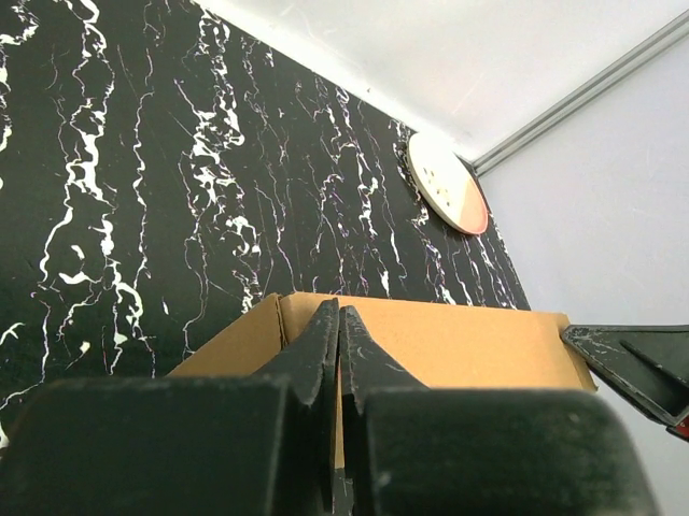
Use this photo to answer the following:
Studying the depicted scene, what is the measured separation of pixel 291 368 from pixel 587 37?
84.9cm

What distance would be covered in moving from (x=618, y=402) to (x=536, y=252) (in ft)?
0.98

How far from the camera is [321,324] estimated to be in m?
0.12

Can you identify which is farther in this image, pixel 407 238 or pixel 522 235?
pixel 522 235

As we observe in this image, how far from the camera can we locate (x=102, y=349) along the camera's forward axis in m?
0.27

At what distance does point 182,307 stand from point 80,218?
0.312ft

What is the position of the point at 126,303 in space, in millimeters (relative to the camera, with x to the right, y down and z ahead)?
(-153, 29, 291)

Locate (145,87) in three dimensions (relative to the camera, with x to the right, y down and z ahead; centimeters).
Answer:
(-18.9, -16.5, 39.3)

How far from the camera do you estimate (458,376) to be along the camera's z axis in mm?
205

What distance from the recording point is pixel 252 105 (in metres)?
0.49

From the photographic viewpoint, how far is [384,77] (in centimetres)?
70.0

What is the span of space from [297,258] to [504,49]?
54.6cm

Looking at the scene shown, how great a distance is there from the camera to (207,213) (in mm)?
373

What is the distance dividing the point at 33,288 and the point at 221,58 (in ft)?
1.15

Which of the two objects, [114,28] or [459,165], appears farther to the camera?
[459,165]

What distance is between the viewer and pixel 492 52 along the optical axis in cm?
69.7

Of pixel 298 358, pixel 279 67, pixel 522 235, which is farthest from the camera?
pixel 522 235

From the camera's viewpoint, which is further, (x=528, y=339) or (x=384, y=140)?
(x=384, y=140)

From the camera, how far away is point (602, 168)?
0.76 meters

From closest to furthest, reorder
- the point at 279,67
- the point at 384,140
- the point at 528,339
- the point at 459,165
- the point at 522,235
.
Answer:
the point at 528,339 → the point at 279,67 → the point at 384,140 → the point at 459,165 → the point at 522,235

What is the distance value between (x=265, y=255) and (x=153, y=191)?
4.34 inches

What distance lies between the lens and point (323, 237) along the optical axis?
46.4 centimetres

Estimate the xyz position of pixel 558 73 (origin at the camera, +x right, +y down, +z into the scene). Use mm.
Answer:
(392, -349, 768)
